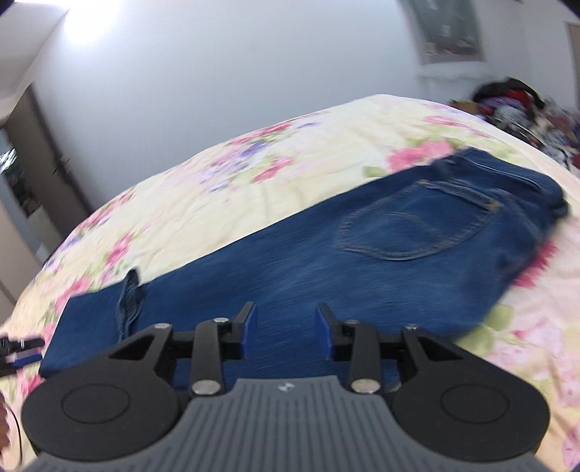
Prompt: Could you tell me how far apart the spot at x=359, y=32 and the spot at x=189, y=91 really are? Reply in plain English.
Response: Straight-line distance, the spot at x=359, y=32 to the spot at x=189, y=91: 1.42 m.

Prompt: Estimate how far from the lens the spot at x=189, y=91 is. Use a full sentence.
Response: The camera is separated from the spot at x=189, y=91 by 1.77 m.

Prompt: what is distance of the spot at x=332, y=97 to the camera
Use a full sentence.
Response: Measured from the camera, the spot at x=332, y=97 is 1.88 m away.

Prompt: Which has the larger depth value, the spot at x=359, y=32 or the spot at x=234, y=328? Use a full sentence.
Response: In terms of distance to the camera, between the spot at x=359, y=32 and the spot at x=234, y=328 the larger belongs to the spot at x=359, y=32.

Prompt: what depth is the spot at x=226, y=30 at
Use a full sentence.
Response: The camera's distance to the spot at x=226, y=30 comes out to 1.53 m.

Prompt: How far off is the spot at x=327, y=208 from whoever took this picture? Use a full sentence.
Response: The z-distance from the camera to the spot at x=327, y=208 is 0.37 m.

